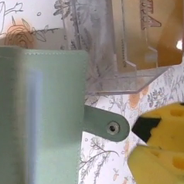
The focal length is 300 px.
### What distance separates the credit cards located at column 149, row 10 from the camera (inches)?
The camera sees the credit cards located at column 149, row 10 at a depth of 9.5 inches.

### What's the range from the camera to the surface at column 61, row 70 (inches)?
Looking through the camera, the surface at column 61, row 70 is about 6.7 inches away.

### distance from the card holder located at column 18, row 126 to the credit cards located at column 149, row 10 (inches)?
As the crow flies, the card holder located at column 18, row 126 to the credit cards located at column 149, row 10 is 5.9 inches.

### Figure out whether the surface at column 161, row 122 or the surface at column 168, row 178 is nearer the camera.
The nearer to the camera, of the surface at column 168, row 178 and the surface at column 161, row 122, is the surface at column 168, row 178.

### What depth does the camera see the card holder located at column 18, row 126 at (inches)?
The estimated depth of the card holder located at column 18, row 126 from the camera is 5.6 inches.

